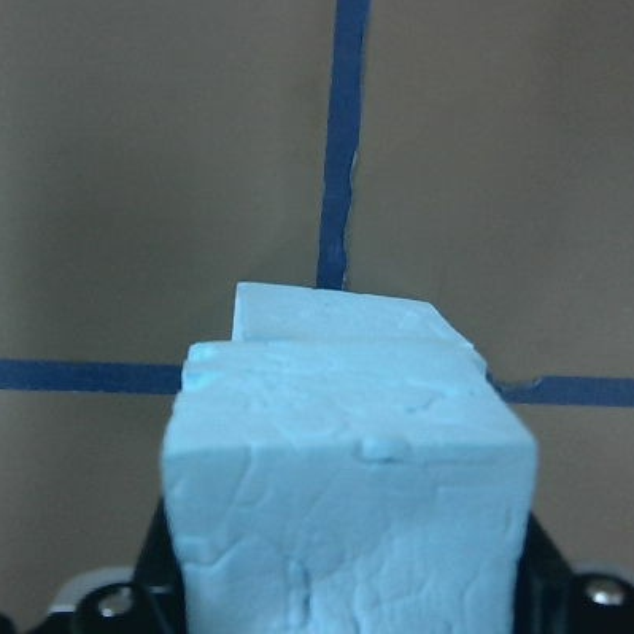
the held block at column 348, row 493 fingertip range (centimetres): 4.0
